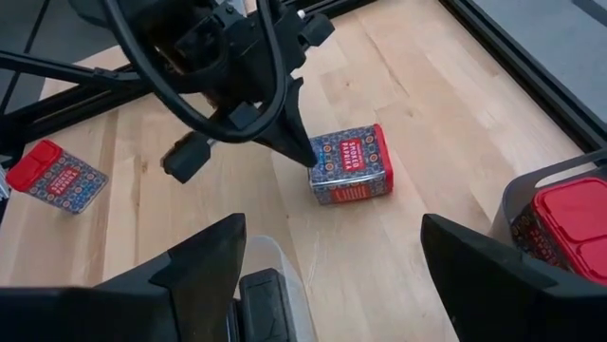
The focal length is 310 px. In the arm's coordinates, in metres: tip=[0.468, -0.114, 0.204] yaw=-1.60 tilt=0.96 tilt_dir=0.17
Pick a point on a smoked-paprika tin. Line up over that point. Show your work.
Smoked-paprika tin: at (351, 163)
Spot straight below the gripper: (383, 311)
Error right in the image ≈ -0.011 m
Error up in the image ≈ 0.131 m
Image right, in the arm's axes = (cos(yaw), sin(yaw)) = (cos(-1.60), sin(-1.60)) = (-0.029, -1.000)
Image up, in the arm's axes = (-sin(yaw), cos(yaw)) = (1.000, -0.029)
Move = error right × image right + error up × image up = -0.011 × (-0.029, -1.000) + 0.131 × (1.000, -0.029) = (0.131, 0.007) m
Target = tip + move = (0.468, -0.114) + (0.131, 0.007) = (0.599, -0.107) m
Length of the move = √(0.131² + 0.007²) = 0.131 m
Lined up already (within 0.02 m)? 0.131 ≥ 0.02, so no
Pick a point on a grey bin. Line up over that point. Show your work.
Grey bin: at (505, 211)
Spot straight below the gripper: (383, 311)
Error right in the image ≈ 0.101 m
Error up in the image ≈ 0.052 m
Image right, in the arm's axes = (cos(yaw), sin(yaw)) = (cos(-1.60), sin(-1.60)) = (-0.029, -1.000)
Image up, in the arm's axes = (-sin(yaw), cos(yaw)) = (1.000, -0.029)
Move = error right × image right + error up × image up = 0.101 × (-0.029, -1.000) + 0.052 × (1.000, -0.029) = (0.049, -0.103) m
Target = tip + move = (0.468, -0.114) + (0.049, -0.103) = (0.517, -0.217) m
Length of the move = √(0.049² + (-0.103)²) = 0.114 m
Lined up already (within 0.02 m)? 0.114 ≥ 0.02, so no
